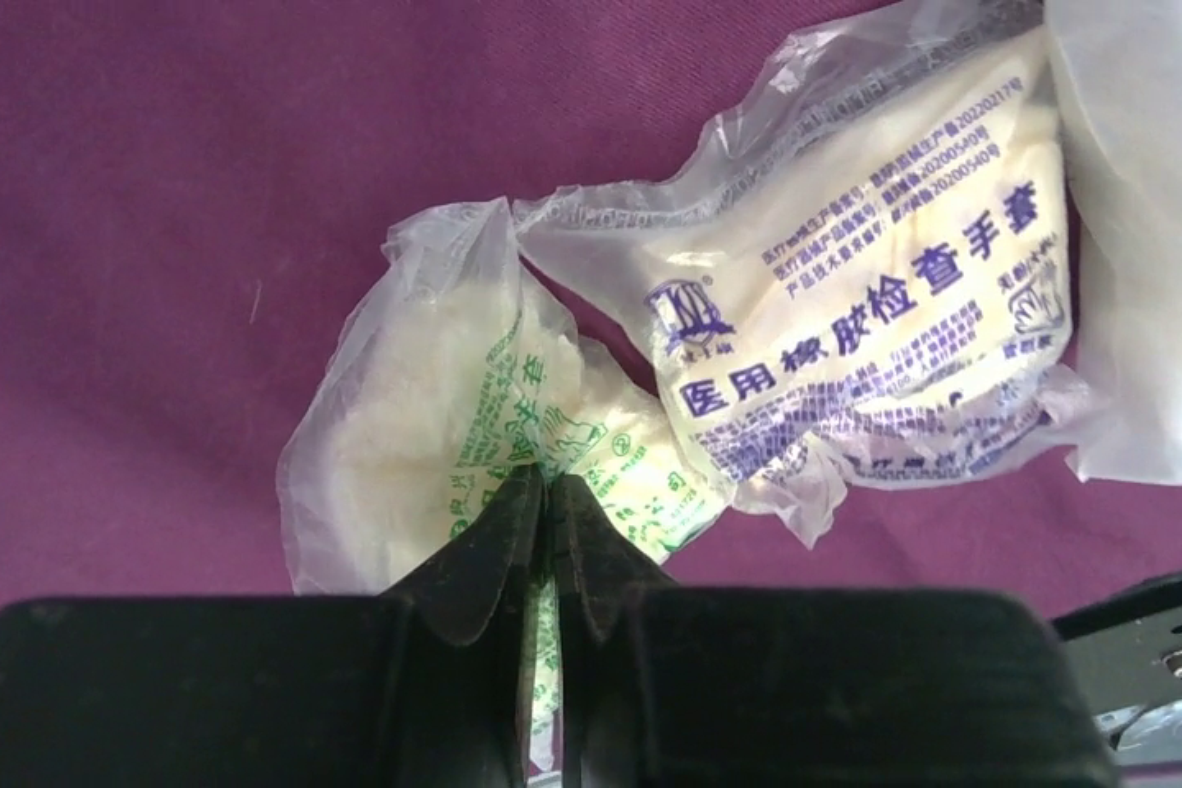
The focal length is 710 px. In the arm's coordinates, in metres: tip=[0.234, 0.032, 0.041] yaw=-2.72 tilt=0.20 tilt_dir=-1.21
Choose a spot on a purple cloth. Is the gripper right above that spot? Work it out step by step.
Purple cloth: pixel (148, 164)
Spot straight below the gripper: (544, 405)
Offset right in the picture ~ -0.073 m
Offset up in the picture ~ 0.060 m
Picture right, in the arm's axes = (cos(yaw), sin(yaw)) = (cos(-2.72), sin(-2.72)) = (-0.912, -0.409)
Picture up, in the arm's axes = (-sin(yaw), cos(yaw)) = (0.409, -0.912)
Move = offset right * picture right + offset up * picture up = -0.073 * (-0.912, -0.409) + 0.060 * (0.409, -0.912) = (0.091, -0.025) m
New position = tip + move = (0.234, 0.032) + (0.091, -0.025) = (0.325, 0.007) m
Distance to move = sqrt(0.091**2 + (-0.025)**2) = 0.094 m
Lined up (within 0.02 m)? 0.094 >= 0.02, so no
